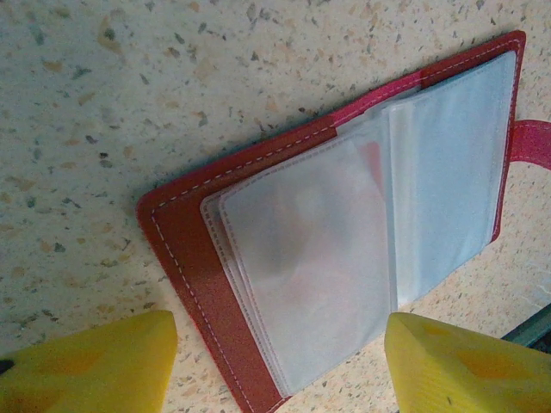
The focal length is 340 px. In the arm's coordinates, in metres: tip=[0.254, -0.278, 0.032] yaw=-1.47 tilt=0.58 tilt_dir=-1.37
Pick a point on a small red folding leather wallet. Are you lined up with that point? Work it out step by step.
Small red folding leather wallet: pixel (289, 244)
Where the gripper would land: (257, 303)
Offset right in the picture ≈ 0.011 m
Offset up in the picture ≈ 0.018 m
Picture right, in the arm's axes = (cos(yaw), sin(yaw)) = (cos(-1.47), sin(-1.47)) = (0.101, -0.995)
Picture up, in the arm's axes = (-sin(yaw), cos(yaw)) = (0.995, 0.101)
Move = offset right * picture right + offset up * picture up = 0.011 * (0.101, -0.995) + 0.018 * (0.995, 0.101) = (0.019, -0.009) m
Goal = tip + move = (0.254, -0.278) + (0.019, -0.009) = (0.273, -0.287) m
Length of the move = sqrt(0.019^2 + (-0.009)^2) = 0.021 m
Lined up (within 0.02 m)? 0.021 >= 0.02, so no
